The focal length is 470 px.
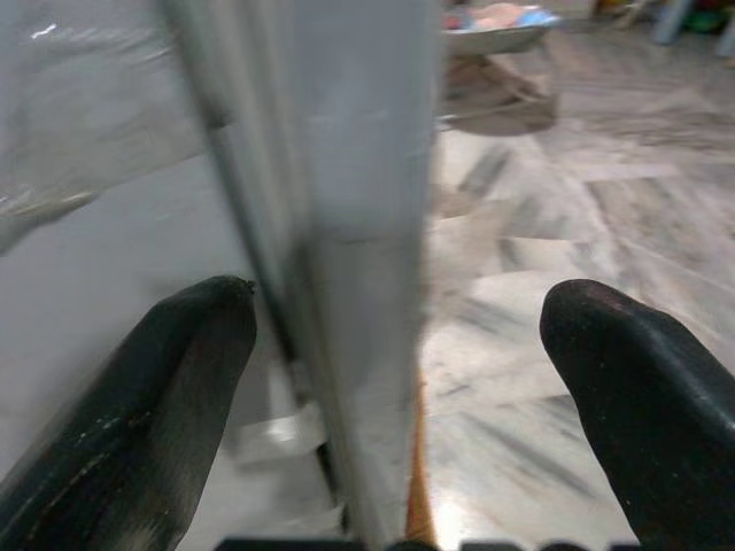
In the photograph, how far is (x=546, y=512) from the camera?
0.772 meters

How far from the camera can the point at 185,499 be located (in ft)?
0.240

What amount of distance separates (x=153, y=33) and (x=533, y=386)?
943 millimetres

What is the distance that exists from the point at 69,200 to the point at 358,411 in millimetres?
109

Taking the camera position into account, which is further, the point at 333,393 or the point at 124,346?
the point at 333,393

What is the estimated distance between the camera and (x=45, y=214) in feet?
0.285

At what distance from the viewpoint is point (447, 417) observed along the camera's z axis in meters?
0.873

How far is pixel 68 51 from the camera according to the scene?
7.1cm

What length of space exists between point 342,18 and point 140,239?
2.25 inches

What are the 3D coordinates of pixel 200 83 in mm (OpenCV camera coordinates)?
(-28, -32, 77)

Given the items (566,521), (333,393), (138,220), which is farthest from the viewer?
(566,521)

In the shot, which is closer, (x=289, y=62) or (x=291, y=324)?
(x=289, y=62)

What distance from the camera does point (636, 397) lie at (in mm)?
70

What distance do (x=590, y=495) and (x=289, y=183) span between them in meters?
0.885

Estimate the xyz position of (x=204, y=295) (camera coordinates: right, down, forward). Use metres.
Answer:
(-0.031, 0.004, 0.086)

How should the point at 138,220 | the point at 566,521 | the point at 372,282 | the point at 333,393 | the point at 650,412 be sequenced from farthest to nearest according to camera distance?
1. the point at 566,521
2. the point at 333,393
3. the point at 372,282
4. the point at 138,220
5. the point at 650,412

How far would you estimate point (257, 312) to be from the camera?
0.381 ft

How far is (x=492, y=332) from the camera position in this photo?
989 millimetres

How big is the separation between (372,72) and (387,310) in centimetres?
6.2

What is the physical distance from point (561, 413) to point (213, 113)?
3.044ft

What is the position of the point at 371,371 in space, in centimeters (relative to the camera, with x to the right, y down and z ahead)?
(0.0, 3.0, 14.7)

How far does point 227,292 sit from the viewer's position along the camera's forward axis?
0.094 meters

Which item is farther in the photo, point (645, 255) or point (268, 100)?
point (645, 255)
